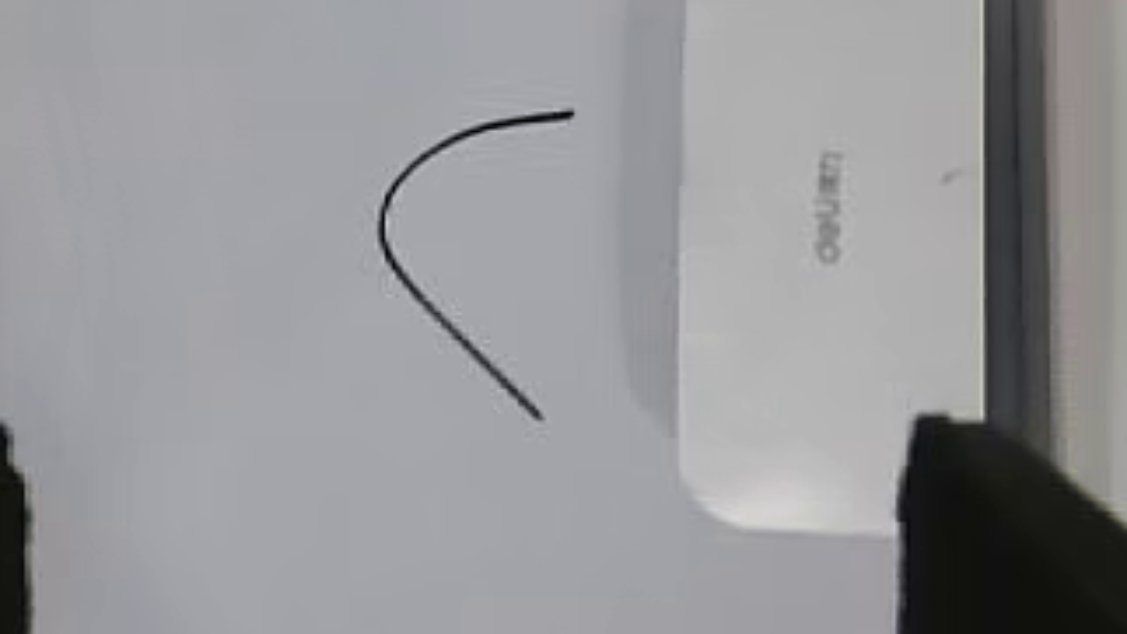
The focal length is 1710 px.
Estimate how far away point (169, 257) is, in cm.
42.2
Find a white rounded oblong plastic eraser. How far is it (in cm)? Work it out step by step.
Pixel: (831, 145)
Edges: (680, 224), (981, 224)
Span in pixels = 981 - 680 = 301 px
True span ≈ 6.1 cm
Depth = focal length * true span / span in pixels = 1710 * 6.1 / 301 = 34.7 cm
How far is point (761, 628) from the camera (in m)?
0.378
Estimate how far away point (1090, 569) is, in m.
0.096
